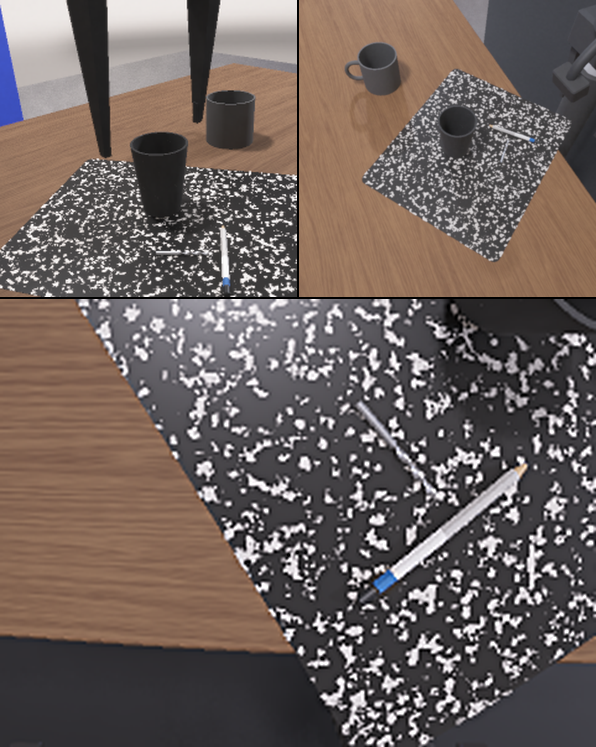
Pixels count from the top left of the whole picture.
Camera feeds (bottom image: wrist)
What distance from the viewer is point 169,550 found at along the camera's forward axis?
0.960ft

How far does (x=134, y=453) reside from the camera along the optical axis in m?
0.284

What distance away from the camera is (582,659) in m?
0.334

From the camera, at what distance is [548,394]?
306mm

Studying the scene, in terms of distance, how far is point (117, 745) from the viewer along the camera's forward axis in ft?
2.450

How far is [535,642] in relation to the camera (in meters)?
0.327

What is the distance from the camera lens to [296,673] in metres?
1.074

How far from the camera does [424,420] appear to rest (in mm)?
299
